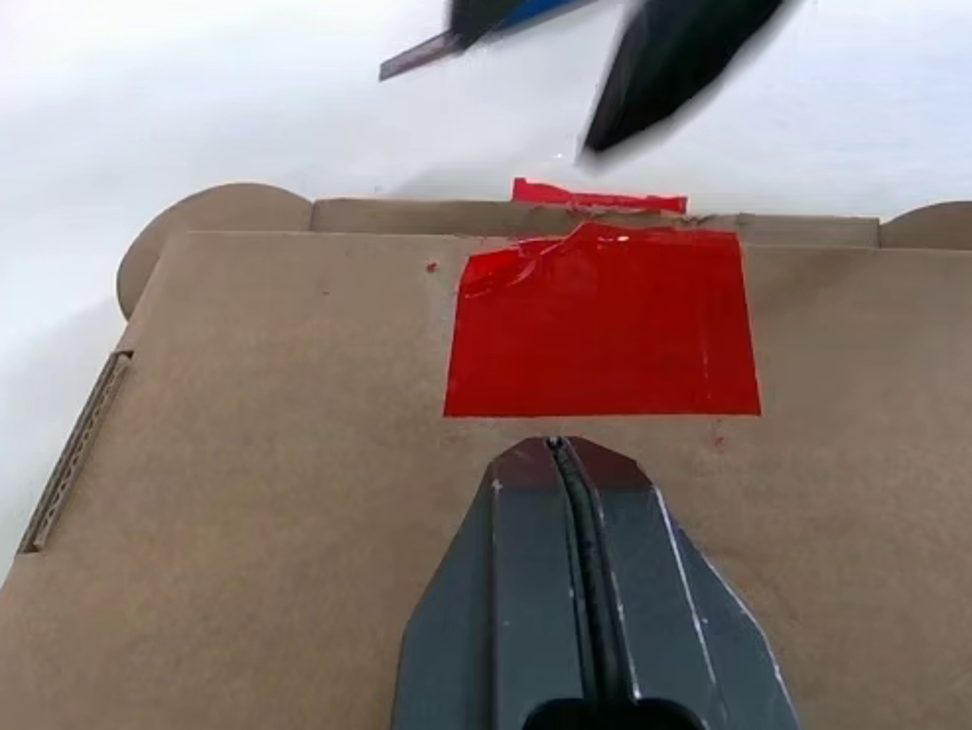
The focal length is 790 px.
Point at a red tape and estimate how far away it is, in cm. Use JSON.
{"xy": [602, 322], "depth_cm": 12.1}
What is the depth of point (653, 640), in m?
0.06
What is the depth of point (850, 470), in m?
0.10
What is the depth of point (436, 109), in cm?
25.5
